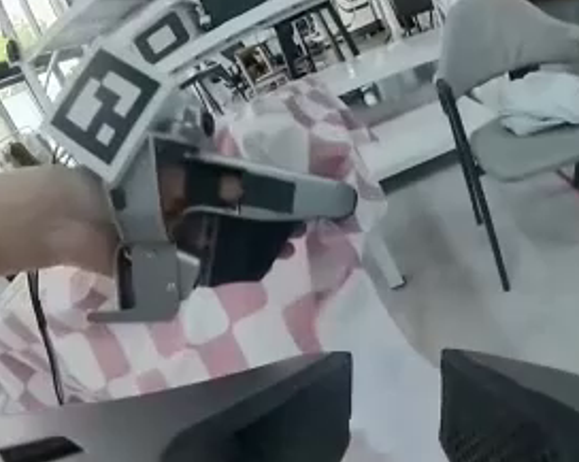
Query: in the picture how much farther away the point at x=445, y=201 is than the point at x=575, y=282
(in m) Round it.
Result: About 0.58 m.
Query: Depth ordering question: the point at x=539, y=348 in front of the point at x=175, y=1 relative to the camera? (Y/N)
Result: Y.
Query: Of the point at x=437, y=186 and the point at x=454, y=286, which has the smaller depth?
Result: The point at x=454, y=286.
Query: Find the real distance, not the image one, between the point at x=575, y=282 and the point at x=539, y=348. (in m) Round it.
Result: About 0.25 m.
Query: Check whether the distance from the camera to the point at x=418, y=220 exceeds 0.8 m. (Y/N)
Result: Y.
Query: How far are the point at x=454, y=286 and the point at x=445, y=201 from each other (m)? Round it.
Result: About 0.47 m.
Query: Give an estimate of the distance between the point at x=175, y=1 and the point at x=418, y=220. (in m) Round it.
Result: About 1.39 m.
